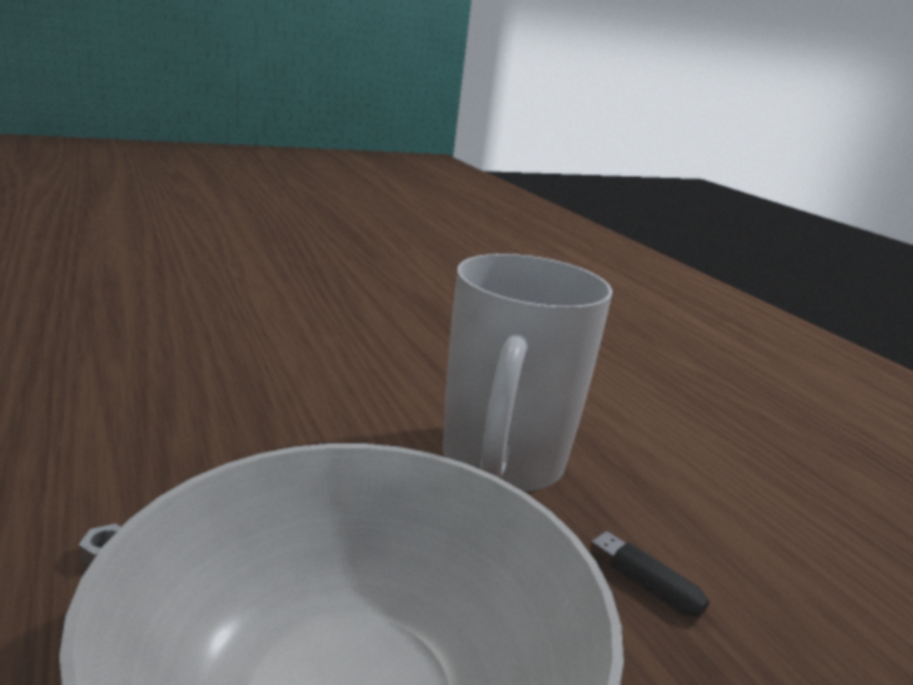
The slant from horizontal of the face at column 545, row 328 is 90°.
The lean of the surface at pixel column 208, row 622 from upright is 48°.
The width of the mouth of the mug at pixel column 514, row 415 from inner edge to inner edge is 74 millimetres.
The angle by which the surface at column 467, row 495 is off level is 67°.
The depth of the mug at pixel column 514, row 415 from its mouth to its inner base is 99 millimetres.
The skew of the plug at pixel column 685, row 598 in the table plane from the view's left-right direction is 46°.
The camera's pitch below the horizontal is 24°.
